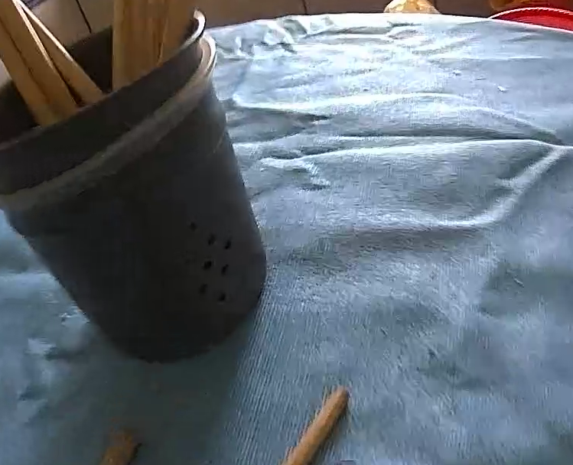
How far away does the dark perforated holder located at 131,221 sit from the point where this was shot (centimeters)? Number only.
12.2
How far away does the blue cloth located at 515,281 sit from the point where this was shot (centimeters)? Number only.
16.2
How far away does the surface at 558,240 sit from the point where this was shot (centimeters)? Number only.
17.3
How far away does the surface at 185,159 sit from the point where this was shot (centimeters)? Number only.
12.4
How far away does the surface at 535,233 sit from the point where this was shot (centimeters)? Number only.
17.7
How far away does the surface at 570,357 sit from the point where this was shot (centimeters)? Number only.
13.5
